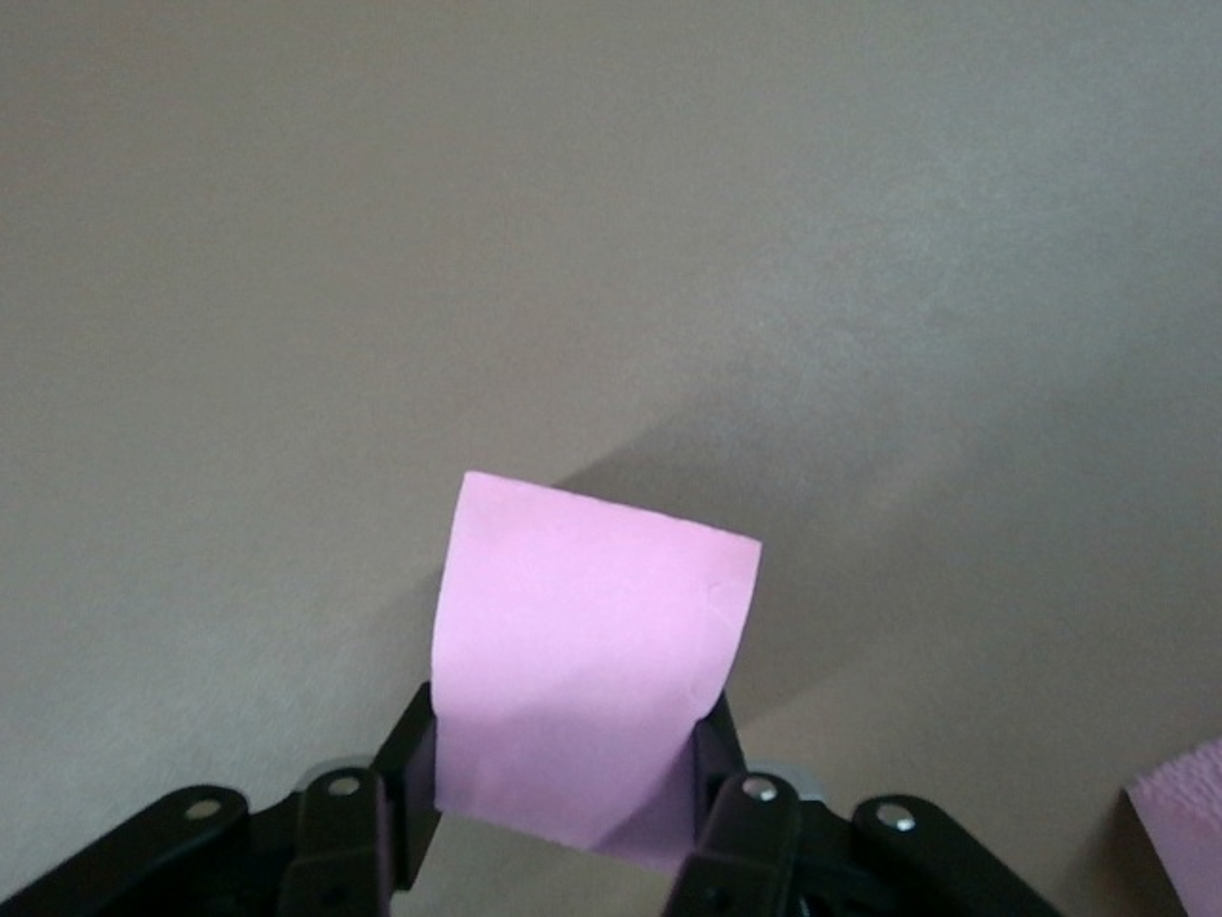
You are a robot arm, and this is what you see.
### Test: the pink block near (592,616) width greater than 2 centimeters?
Yes

